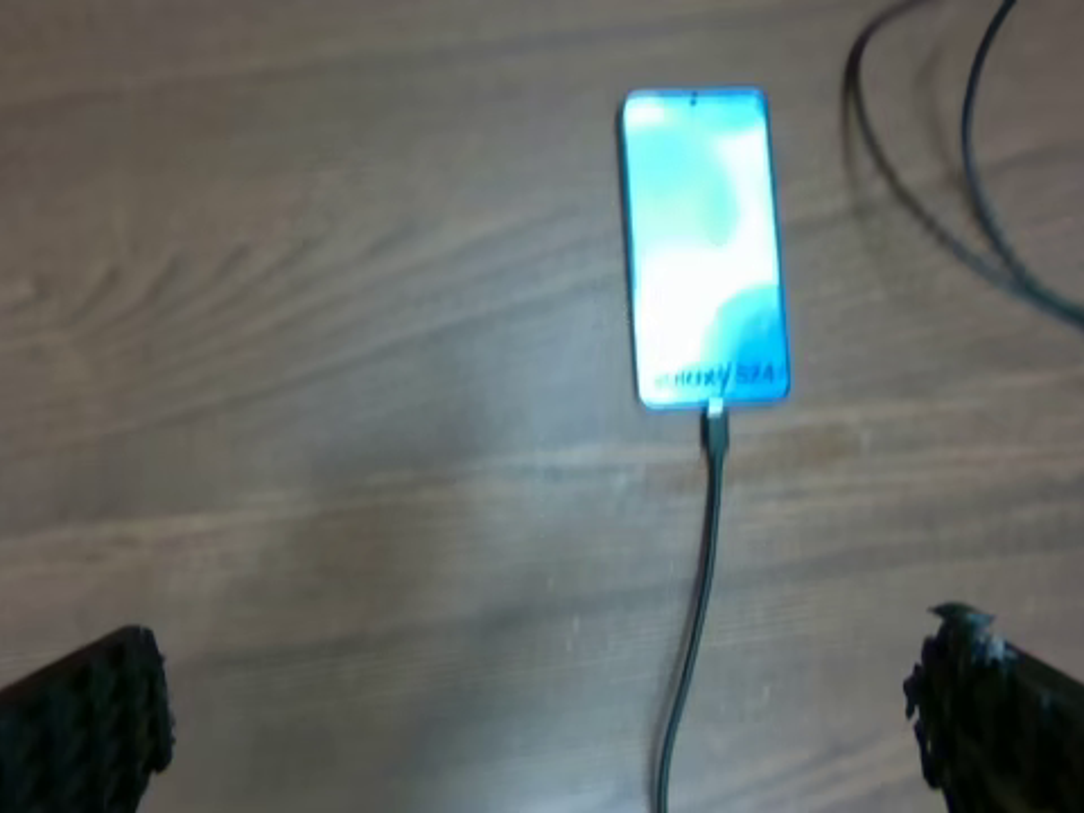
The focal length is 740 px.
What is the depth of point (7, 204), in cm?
35.6
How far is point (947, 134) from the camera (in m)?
0.38
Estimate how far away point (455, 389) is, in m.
0.36
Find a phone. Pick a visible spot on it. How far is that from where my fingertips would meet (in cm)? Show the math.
Where the fingertips would meet: at (514, 667), depth ≈ 9.5 cm
Phone: at (707, 292), depth ≈ 36.1 cm
Forward = object depth − fingertip depth = 36.1 − 9.5 = 26.6 cm
Right of the fingertips ≈ 9.2 cm
Down from the fingertips ≈ -9.0 cm
Straight-line distance = √(forward² + right² + down²) = √(26.6² + 9.2² + (-9.0)²) = 29.5 cm
